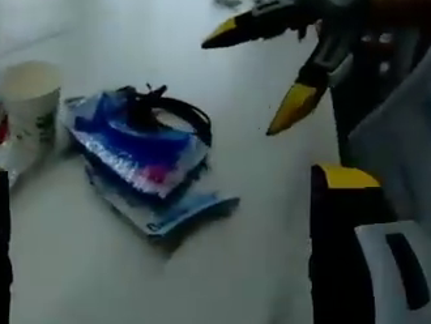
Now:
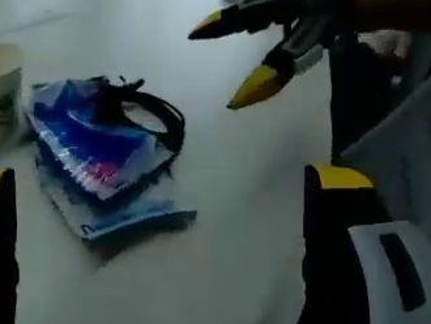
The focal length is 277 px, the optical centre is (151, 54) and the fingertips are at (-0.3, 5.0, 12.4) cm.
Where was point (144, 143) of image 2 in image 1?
[188, 143]
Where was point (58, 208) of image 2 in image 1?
[119, 211]
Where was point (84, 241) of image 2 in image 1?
[150, 237]
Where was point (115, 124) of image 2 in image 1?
[156, 129]
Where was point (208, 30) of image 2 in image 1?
[222, 39]
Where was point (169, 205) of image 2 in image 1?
[215, 196]
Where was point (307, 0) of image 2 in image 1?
[326, 7]
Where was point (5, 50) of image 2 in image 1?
[38, 68]
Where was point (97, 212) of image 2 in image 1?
[157, 210]
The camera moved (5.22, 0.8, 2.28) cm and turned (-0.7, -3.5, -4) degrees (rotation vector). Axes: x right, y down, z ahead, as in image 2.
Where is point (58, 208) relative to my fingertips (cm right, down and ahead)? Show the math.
Match in image 1: (119, 211)
Lens distortion: too large to triangulate
Depth by eye ≈ 20.1 cm
Right of the camera ≈ -8.0 cm
Down from the camera ≈ 13.1 cm
From the fingertips = (right, down, depth) − fingertips = (-8.0, 13.1, 20.1) − (-0.3, 5.0, 12.4) = (-7.7, 8.1, 7.7) cm
Would the fingertips close on that exact spot? no
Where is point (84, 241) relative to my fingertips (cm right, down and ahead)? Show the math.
Match in image 1: (150, 237)
Lens distortion: too large to triangulate
Depth by eye ≈ 18.3 cm
Right of the camera ≈ -5.5 cm
Down from the camera ≈ 15.1 cm
From the fingertips = (right, down, depth) − fingertips = (-5.5, 15.1, 18.3) − (-0.3, 5.0, 12.4) = (-5.2, 10.1, 5.9) cm
Would the fingertips close on that exact spot? no
